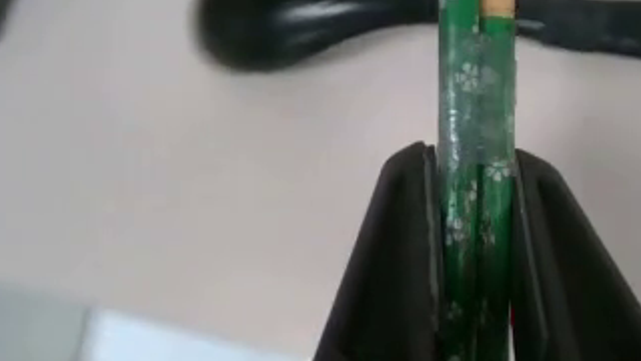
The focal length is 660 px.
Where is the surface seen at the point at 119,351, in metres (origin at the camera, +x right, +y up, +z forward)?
(-0.210, -0.182, 0.730)

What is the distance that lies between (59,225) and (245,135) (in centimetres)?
8.0

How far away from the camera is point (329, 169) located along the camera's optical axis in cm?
24.0

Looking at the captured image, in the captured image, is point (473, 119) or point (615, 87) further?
point (615, 87)

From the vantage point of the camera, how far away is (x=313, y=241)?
0.780ft

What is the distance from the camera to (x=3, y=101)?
0.283m

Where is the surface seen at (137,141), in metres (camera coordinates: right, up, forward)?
(-0.069, 0.015, 0.264)

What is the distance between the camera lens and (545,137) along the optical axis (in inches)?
8.63

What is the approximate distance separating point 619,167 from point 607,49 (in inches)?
1.59

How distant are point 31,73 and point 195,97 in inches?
2.82

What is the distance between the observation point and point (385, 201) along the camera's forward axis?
0.104 metres

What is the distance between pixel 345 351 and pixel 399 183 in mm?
34

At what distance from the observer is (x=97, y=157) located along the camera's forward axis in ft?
0.877

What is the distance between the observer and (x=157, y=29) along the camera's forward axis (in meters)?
0.269

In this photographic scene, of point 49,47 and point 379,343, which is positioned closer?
point 379,343

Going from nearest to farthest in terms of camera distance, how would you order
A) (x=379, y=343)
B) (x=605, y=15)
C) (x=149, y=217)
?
(x=379, y=343) → (x=605, y=15) → (x=149, y=217)

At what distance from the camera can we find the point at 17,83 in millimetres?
283

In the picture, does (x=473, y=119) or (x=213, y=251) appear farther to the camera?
(x=213, y=251)

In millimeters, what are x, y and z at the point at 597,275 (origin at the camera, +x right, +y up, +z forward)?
(38, -13, 86)

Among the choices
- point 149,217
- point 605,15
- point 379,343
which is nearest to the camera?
point 379,343

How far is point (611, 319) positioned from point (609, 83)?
0.157 m

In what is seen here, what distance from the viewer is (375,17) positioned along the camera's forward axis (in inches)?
8.59
